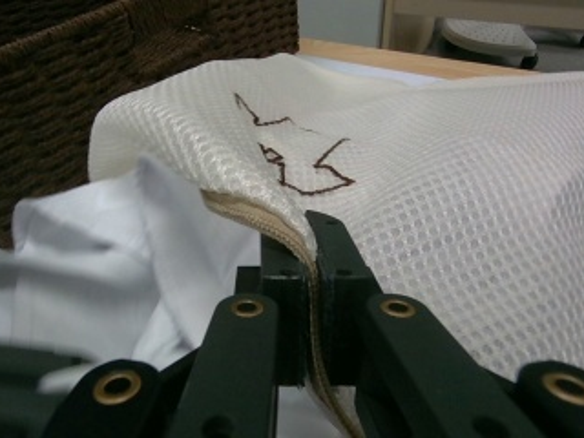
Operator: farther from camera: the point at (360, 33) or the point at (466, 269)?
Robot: point at (360, 33)
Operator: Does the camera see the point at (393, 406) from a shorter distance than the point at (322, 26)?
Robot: yes
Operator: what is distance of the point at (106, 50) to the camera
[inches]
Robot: 10.4
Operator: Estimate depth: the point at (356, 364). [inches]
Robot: 3.2
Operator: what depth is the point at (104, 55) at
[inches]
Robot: 10.3
